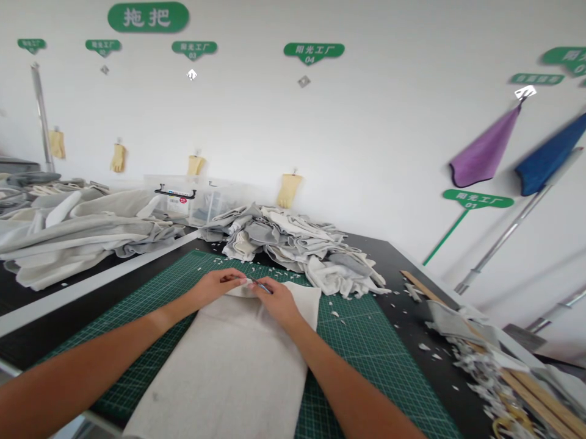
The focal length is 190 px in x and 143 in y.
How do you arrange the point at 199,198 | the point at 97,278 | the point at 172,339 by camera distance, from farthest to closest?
the point at 199,198 > the point at 97,278 > the point at 172,339

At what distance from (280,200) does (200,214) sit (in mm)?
591

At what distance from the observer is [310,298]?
1.708ft

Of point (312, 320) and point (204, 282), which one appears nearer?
point (204, 282)

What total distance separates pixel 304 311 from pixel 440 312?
39.0 centimetres

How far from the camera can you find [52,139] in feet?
4.866

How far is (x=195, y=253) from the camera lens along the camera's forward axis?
1.990 ft

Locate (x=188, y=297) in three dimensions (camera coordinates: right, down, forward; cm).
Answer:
(-20.4, 20.4, 33.7)

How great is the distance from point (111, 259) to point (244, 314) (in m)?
0.459

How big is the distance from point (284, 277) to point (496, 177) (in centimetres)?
135.9

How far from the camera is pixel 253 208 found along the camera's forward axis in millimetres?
758

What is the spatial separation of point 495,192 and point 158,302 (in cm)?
176.8

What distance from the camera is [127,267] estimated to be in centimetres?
45.5

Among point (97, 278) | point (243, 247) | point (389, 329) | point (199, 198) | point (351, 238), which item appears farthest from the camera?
point (351, 238)

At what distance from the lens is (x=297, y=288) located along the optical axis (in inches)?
21.59

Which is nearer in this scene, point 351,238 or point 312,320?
point 312,320

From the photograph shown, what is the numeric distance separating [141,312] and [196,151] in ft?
4.659

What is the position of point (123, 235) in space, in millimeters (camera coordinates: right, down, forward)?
(-483, 59, 453)

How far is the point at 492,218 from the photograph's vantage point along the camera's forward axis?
1.368 m

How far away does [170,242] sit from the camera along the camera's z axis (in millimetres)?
619

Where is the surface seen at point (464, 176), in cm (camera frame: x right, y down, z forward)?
(92.9, -32.0, 124.7)

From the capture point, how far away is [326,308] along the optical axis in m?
0.511

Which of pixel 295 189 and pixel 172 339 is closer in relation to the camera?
pixel 172 339
